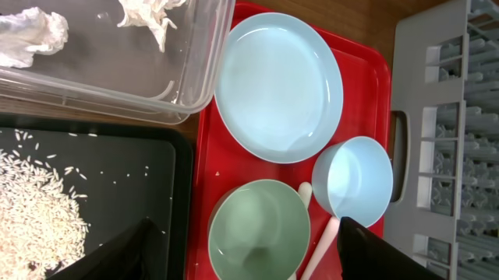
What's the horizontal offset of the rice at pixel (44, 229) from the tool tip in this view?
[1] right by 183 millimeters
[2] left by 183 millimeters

[2]

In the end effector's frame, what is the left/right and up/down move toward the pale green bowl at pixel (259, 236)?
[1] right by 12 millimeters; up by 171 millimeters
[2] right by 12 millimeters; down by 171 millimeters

[2]

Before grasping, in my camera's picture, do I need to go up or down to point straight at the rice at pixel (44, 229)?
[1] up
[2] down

[2]

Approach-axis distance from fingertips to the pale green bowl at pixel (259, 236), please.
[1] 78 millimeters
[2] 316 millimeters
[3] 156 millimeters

[3]

